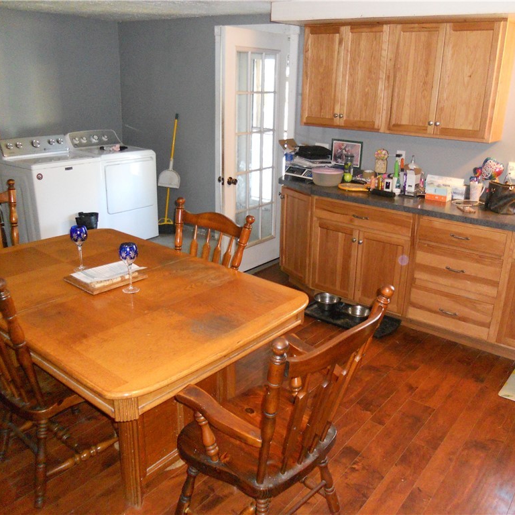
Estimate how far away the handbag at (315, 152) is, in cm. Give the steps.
Endpoints: (295, 152), (331, 153)
True size ≈ 31.0 cm
Size in pixels = √((331 - 295)² + (153 - 152)²) = 36 px
Focal length ≈ 540 px
Depth = focal length × true size / size in pixels = 540 × 31.0 / 36 = 465.0 cm
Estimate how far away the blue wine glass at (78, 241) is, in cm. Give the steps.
Endpoints: (81, 225), (77, 270)
True size ≈ 22.9 cm
Size in pixels = √((81 - 77)² + (270 - 225)²) = 45 px
Depth = focal length × true size / size in pixels = 540 × 22.9 / 45 = 274.8 cm
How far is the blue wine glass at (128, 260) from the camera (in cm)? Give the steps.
Endpoints: (128, 242), (129, 293)
True size ≈ 23.9 cm
Size in pixels = √((129 - 128)² + (293 - 242)²) = 51 px
Depth = focal length × true size / size in pixels = 540 × 23.9 / 51 = 253.1 cm
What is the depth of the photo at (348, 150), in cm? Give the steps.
Endpoints: (331, 153), (362, 153)
True size ≈ 26.0 cm
Size in pixels = 362 - 331 = 31 px
Depth = focal length × true size / size in pixels = 540 × 26.0 / 31 = 452.9 cm
